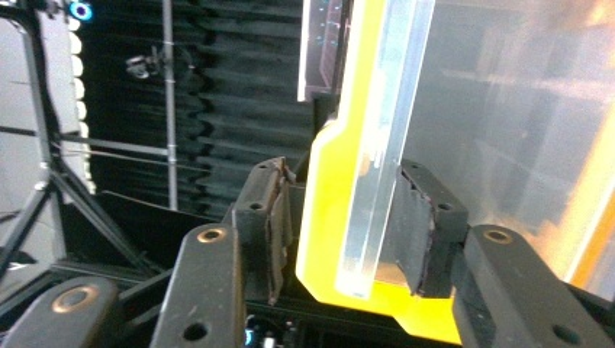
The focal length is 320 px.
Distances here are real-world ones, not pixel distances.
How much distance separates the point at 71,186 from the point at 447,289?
4.985ft

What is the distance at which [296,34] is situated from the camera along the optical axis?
5.972 ft

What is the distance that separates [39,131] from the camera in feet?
3.872

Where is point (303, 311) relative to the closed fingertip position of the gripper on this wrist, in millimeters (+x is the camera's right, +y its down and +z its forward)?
(-24, 517, 1093)

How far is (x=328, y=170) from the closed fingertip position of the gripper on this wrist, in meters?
0.009

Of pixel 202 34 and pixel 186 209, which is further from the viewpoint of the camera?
pixel 186 209

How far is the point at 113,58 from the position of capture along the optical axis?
6.628 ft

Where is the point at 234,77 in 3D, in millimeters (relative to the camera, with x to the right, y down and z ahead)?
(-449, -594, 1926)

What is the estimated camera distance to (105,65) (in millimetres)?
2041

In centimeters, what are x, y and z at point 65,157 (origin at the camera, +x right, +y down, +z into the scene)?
(-99.2, -7.0, 128.1)

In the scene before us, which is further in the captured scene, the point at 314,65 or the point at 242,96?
the point at 242,96

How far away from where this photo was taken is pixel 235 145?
2.027 meters

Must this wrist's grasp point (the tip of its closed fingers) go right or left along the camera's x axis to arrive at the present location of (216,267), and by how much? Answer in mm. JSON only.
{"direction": "left", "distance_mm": 27}

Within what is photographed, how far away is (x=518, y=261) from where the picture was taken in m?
0.062

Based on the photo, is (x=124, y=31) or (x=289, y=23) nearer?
(x=289, y=23)

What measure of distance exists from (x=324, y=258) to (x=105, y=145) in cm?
250.6

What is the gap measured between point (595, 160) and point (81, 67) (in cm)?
265.4

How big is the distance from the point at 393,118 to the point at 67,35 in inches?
105.07

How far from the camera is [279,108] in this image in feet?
6.342

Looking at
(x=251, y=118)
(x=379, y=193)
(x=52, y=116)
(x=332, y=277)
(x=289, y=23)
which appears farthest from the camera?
(x=251, y=118)

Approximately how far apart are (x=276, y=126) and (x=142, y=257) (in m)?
1.044

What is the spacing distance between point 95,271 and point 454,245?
1.616 m

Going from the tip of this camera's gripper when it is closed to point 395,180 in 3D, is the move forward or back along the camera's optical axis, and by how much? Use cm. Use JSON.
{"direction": "back", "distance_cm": 1.8}

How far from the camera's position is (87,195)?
1.262 m

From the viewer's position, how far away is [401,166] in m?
0.095

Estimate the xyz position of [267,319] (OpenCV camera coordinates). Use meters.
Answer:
(-0.153, 0.557, 1.202)

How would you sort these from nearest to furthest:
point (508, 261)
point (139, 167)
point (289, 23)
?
point (508, 261)
point (289, 23)
point (139, 167)
